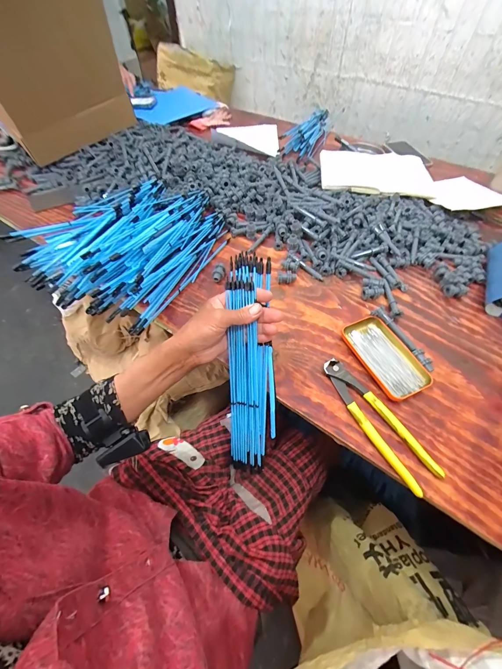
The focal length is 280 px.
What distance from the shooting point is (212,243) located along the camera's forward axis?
0.65m

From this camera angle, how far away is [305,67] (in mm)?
1868

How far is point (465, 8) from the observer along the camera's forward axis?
1306 mm

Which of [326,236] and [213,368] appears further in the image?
[213,368]

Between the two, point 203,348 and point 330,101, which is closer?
point 203,348

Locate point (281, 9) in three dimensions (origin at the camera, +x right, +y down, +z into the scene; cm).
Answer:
(19.1, -200.8, 175.6)

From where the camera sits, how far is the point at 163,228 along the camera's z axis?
572mm

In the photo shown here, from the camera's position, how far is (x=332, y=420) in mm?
418

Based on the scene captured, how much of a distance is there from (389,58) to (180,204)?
186.3 cm

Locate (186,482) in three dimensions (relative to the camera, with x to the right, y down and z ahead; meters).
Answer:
(-0.121, 0.276, 0.532)

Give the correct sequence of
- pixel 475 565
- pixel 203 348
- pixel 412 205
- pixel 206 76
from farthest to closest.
pixel 206 76 → pixel 475 565 → pixel 412 205 → pixel 203 348

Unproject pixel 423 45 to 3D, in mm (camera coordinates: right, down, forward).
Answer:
(876, -1468, 1444)

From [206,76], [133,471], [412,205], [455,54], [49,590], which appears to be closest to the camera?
[49,590]

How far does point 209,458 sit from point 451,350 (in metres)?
0.49

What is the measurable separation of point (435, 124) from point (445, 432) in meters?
2.00

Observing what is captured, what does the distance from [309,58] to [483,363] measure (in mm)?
2259

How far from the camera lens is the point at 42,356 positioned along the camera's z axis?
5.316 ft

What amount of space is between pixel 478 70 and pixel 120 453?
7.182ft

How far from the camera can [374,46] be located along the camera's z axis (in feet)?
5.24

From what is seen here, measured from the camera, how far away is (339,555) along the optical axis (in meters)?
0.65

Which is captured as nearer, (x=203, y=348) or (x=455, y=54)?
(x=203, y=348)

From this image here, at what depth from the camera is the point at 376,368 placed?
46.3 cm

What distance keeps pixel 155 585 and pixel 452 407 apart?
44.8 cm
